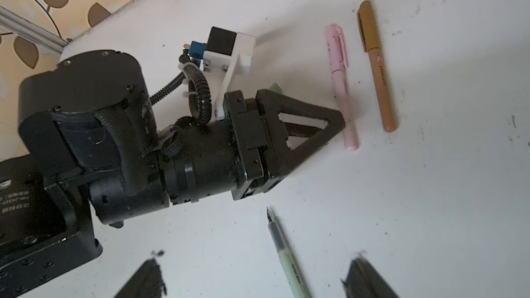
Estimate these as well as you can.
> Tearing strips off a print of this image starting at its top, which of the pink pen at pixel <337, 50> or the pale green pen at pixel <286, 257> is torn away first?
the pink pen
> Counting everything to the gripper's left as seen by the camera, is the brown pen at pixel <366, 10> one of the things counted?
no
> Hand placement for shoving the brown pen at pixel <366, 10> toward the gripper: right or left side of it, from the camera's view?
right
> Viewed upside down, would the pink pen at pixel <337, 50> look lower in the photo than the pale green pen at pixel <286, 257>?
yes
